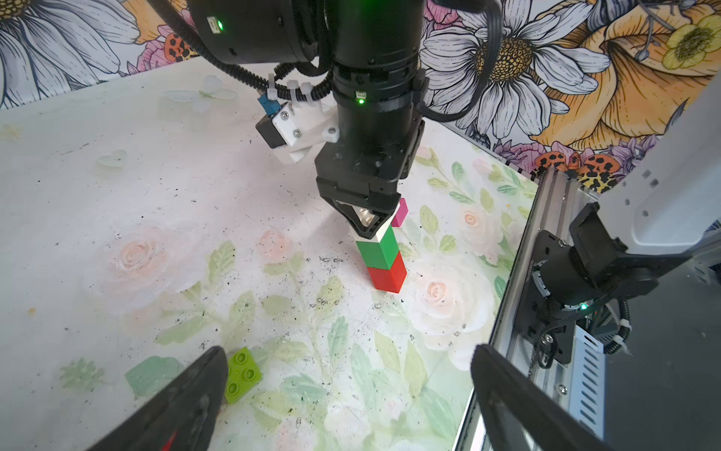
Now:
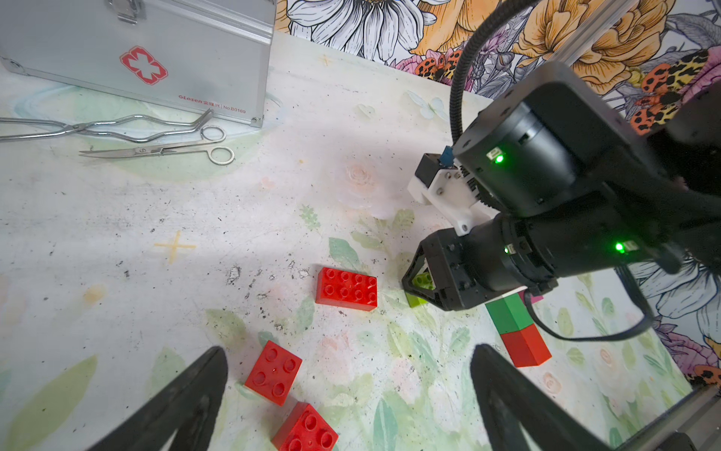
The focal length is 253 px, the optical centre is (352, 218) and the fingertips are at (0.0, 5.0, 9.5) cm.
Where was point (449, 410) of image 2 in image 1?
[354, 421]
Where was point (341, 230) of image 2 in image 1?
[140, 348]
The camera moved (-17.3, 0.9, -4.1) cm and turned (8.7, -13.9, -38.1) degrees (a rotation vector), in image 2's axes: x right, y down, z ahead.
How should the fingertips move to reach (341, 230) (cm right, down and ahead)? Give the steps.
Match in image 1: (140, 348)
Lens distortion: small
Without the rotation = (140, 348) rotated by (-8.7, 13.9, 38.1) degrees = (180, 244)
Shift in x = 180 - 341 = -161 px
Pixels from centre = 180 - 352 = -172 px
Depth = (focal length × move right - pixels from centre × move ahead) / shift = (253 × (-17.3) - (-172) × (-4.1)) / (-161) = (-4376.9 - 705.2) / (-161) = -5082.1 / (-161) = 31.6 cm
Right of the camera = (x - centre x) × depth / focal length = (341 - 352) × 31.6 / 253 = -1.4 cm
Down from the camera = (y - centre y) × depth / focal length = (230 - 218) × 31.6 / 253 = 1.5 cm
From the fingertips = (right, down, depth) - fingertips = (-1.4, 1.5, 31.6) - (0.0, 5.0, 9.5) = (-1.4, -3.5, 22.1) cm
Between the fingers? no
